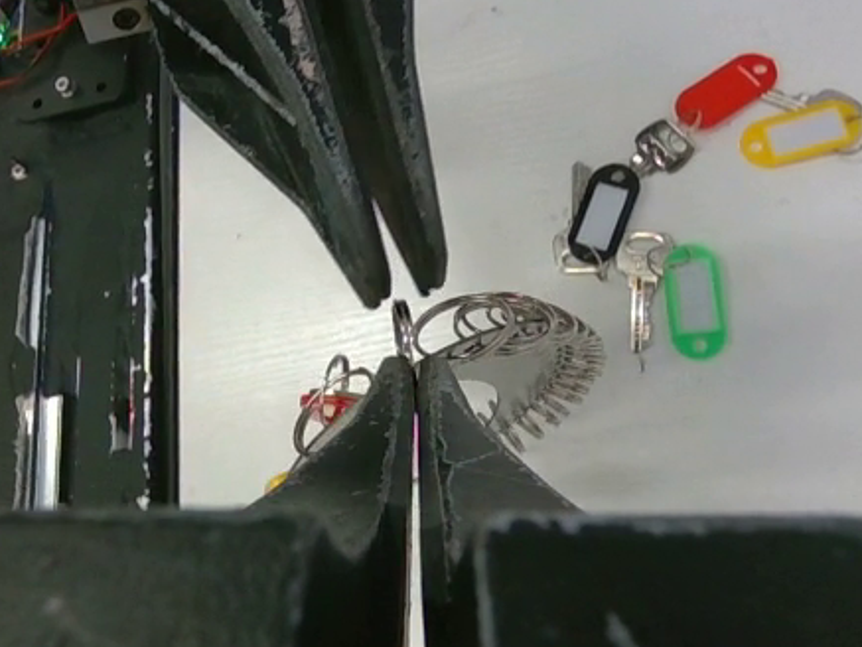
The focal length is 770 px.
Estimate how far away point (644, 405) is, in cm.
31.0
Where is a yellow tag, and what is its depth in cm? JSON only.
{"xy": [811, 133], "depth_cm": 32.6}
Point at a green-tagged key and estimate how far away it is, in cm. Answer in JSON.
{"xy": [693, 271], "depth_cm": 32.1}
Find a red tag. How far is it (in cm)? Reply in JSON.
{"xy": [728, 89], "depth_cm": 33.9}
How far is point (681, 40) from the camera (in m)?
0.355
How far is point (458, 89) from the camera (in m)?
0.375
